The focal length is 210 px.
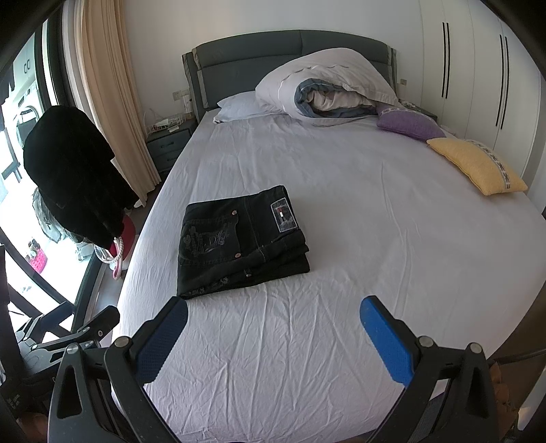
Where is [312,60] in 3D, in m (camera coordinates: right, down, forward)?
(0.235, -1.006, 0.884)

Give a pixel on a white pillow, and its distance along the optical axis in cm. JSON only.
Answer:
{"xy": [239, 106], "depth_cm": 123.5}

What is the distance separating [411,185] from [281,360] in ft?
1.885

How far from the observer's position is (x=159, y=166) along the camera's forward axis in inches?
77.28

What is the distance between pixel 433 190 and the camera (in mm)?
481

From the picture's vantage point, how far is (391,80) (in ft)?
4.460

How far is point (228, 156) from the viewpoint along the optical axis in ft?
2.548

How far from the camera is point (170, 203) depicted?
0.564m

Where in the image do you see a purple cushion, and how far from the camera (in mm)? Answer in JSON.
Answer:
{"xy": [410, 123], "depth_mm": 716}

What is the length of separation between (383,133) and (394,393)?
0.955 metres

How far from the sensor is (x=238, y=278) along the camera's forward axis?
0.337m

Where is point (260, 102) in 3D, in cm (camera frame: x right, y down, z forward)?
(-7.4, -85.5, 116.6)

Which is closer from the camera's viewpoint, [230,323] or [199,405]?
[199,405]

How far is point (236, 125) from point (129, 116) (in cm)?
126.8

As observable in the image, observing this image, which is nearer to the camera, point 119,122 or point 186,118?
point 119,122

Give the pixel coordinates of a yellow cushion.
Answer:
[478, 164]

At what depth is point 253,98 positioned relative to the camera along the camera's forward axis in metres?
1.241

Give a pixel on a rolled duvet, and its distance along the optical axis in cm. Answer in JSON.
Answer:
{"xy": [328, 89], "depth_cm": 85.8}

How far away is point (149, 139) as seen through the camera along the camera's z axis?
5.603 ft

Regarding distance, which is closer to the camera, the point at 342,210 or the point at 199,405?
the point at 199,405

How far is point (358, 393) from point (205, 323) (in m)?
0.247
